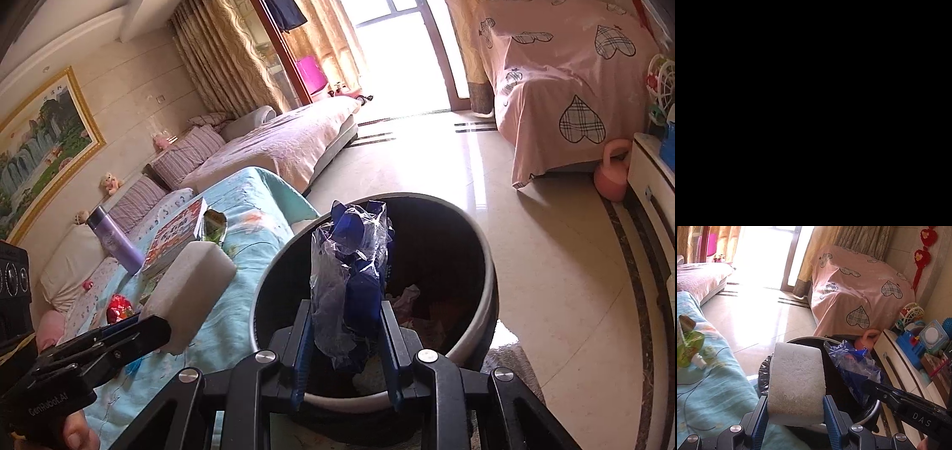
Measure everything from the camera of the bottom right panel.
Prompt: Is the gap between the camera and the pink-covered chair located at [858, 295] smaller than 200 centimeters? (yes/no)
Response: Yes.

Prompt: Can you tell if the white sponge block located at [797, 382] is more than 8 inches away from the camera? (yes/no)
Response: No.

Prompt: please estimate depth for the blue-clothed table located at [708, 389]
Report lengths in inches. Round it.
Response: 7 inches or so.

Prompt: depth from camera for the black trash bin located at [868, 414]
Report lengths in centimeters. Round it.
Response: It's about 20 centimeters away.

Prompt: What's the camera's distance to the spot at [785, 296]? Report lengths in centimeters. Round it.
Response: 198 centimeters.

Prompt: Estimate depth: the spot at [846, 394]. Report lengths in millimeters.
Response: Estimated at 287 millimeters.

